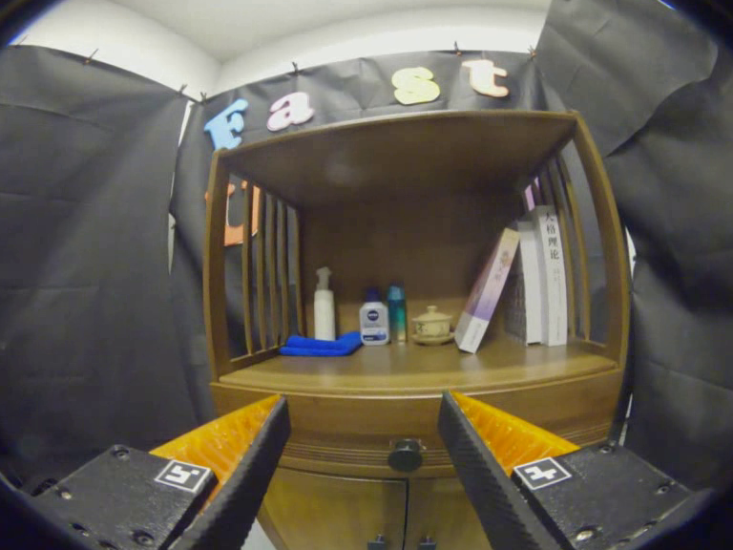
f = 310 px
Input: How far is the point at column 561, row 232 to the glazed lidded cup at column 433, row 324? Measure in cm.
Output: 31 cm
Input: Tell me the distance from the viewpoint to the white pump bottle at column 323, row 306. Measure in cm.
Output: 66 cm
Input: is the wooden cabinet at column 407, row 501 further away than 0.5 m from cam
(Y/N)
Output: N
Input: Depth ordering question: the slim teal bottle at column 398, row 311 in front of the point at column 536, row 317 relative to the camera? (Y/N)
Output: N
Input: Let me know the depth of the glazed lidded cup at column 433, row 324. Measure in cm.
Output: 58 cm
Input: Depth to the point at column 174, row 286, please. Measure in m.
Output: 1.14 m
